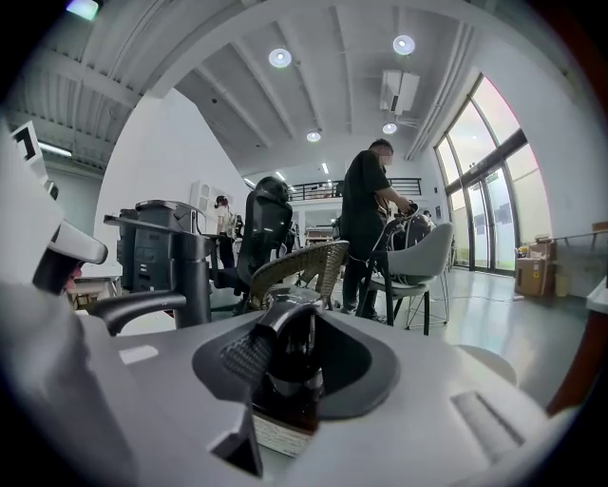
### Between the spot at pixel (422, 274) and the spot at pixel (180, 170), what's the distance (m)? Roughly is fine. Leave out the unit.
3.4

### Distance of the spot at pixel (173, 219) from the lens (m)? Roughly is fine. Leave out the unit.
1.0

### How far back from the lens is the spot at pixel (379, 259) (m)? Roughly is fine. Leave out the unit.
0.7

